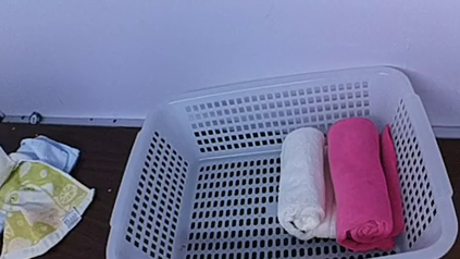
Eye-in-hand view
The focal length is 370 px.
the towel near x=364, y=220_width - 5.8 cm.
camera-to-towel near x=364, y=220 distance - 35.6 cm.
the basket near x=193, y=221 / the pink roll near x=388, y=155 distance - 26.6 cm.
